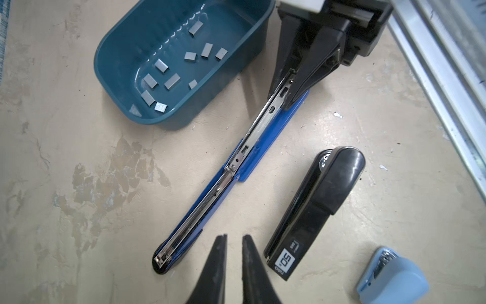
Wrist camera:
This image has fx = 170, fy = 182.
- Would moving the gripper leftward in the image take it from the shut black stapler @ (315, 213) toward the staples @ (171, 81)?
- yes
- If the shut black stapler @ (315, 213) tows the small light-blue stapler @ (392, 278) behind it, which way is the pair heading in the image, right or left?
- left
- Suppose a leash fixed at the camera lets a toy go as far as the staples @ (171, 81) at most. Could the toy get to the small light-blue stapler @ (392, 278)?
- yes
- For someone standing behind the camera and looking the same way, is the teal bin @ (99, 60) to their left or right?
- left
- Camera's view: is rightward or leftward the way to push the staples @ (171, 81) so it ends up touching the small light-blue stapler @ (392, 278)?
- rightward
- Would the teal bin @ (99, 60) have to move leftward in the picture to reach its centre?
- no
